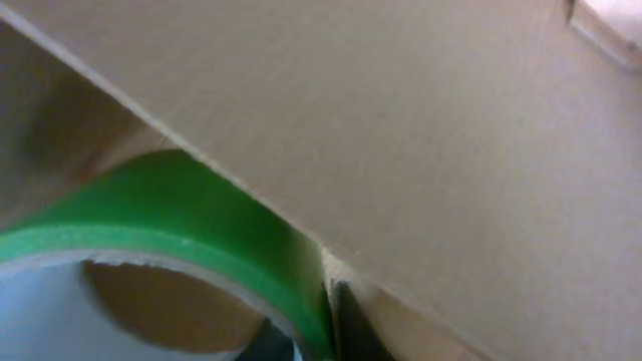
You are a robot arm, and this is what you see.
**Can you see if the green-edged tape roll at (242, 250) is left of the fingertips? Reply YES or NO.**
YES.

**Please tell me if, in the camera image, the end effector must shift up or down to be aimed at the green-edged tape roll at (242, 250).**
Up, in the camera frame.

